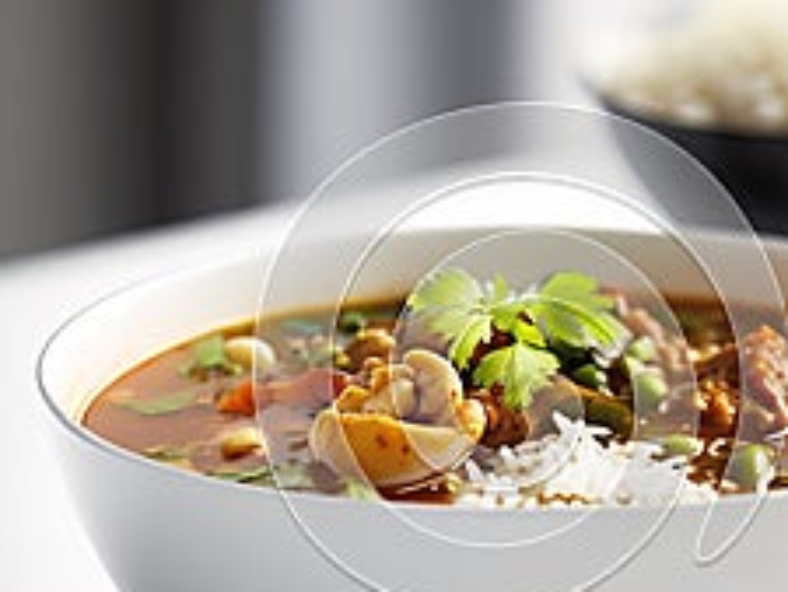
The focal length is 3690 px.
<question>From the camera, how far is the green herb garnish at [516, 327]? (in inches) Number only.</question>
<answer>24.8</answer>
<question>Tell me the distance from the camera to the spot at pixel [394, 436]. (in inches) Number only.</question>
<answer>23.8</answer>
<question>Tell me how far into the scene the spot at pixel [208, 432] sits, measured from the camera. (in inches) Number only.</question>
<answer>26.0</answer>
<question>How far is it from the green herb garnish at [516, 327] over to the spot at pixel [394, 436]? (in inches) Number only.</question>
<answer>1.4</answer>
<question>Say the depth of the spot at pixel [383, 565]. (in inches) Number only.</question>
<answer>22.8</answer>
